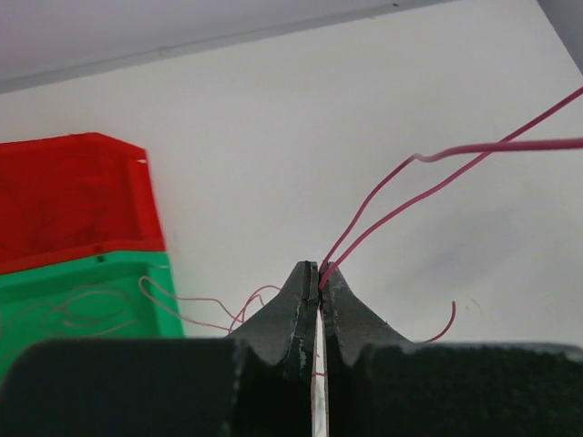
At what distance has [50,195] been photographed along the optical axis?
1.432 feet

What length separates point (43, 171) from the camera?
16.58 inches

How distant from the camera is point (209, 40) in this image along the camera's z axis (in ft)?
1.78

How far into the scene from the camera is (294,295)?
10.5 cm

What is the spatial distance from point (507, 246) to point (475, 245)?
2.35 inches

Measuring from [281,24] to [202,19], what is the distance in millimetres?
121

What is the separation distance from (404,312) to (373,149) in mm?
228

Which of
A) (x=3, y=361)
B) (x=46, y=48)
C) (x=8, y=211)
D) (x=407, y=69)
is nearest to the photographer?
(x=3, y=361)

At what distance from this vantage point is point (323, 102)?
558mm

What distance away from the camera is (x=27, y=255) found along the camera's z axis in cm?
41.5

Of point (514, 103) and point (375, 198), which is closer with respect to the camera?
point (375, 198)

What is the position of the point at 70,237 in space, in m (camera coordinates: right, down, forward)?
(-0.226, 0.019, 0.426)

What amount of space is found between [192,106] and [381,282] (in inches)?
12.94

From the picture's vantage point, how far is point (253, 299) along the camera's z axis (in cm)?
46.1

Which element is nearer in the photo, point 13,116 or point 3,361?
point 3,361

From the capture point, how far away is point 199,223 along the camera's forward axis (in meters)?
0.47

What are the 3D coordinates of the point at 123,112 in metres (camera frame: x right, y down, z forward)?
(-0.199, -0.127, 0.490)

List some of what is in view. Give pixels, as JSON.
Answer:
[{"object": "thin red cable", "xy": [482, 147]}]
